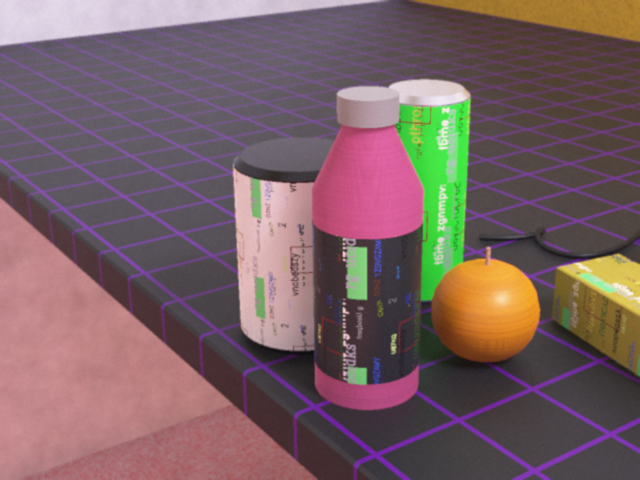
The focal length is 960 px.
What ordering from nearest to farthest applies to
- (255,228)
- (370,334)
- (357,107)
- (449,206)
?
(357,107) < (370,334) < (255,228) < (449,206)

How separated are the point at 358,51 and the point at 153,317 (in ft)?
2.710

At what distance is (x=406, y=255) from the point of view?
0.471m

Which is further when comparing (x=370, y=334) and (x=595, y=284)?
(x=595, y=284)

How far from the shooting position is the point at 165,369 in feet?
5.930

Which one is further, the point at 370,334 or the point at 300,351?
the point at 300,351

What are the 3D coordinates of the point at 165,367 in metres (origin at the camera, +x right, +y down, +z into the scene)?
(-0.290, 0.239, 1.806)

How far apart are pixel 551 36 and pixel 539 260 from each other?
878 mm

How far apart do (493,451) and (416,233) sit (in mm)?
111

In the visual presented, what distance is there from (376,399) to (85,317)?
1.263 m

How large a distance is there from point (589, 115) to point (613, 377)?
0.565 m

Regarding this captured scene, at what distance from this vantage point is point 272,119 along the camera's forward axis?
1.034 metres

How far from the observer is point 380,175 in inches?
17.96

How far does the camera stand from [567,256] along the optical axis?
673 mm

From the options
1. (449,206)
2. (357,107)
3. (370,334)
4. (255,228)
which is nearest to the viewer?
(357,107)

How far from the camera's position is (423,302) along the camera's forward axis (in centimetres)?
60.6

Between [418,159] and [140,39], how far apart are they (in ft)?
3.310

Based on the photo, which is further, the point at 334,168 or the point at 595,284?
the point at 595,284

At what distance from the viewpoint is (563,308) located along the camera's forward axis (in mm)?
575

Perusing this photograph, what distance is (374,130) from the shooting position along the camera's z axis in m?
0.456

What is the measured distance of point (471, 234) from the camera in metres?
0.720

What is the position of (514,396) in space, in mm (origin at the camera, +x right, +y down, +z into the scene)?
(102, 82, 507)

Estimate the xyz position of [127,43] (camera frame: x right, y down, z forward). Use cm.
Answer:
(-29.1, -29.7, 145.6)
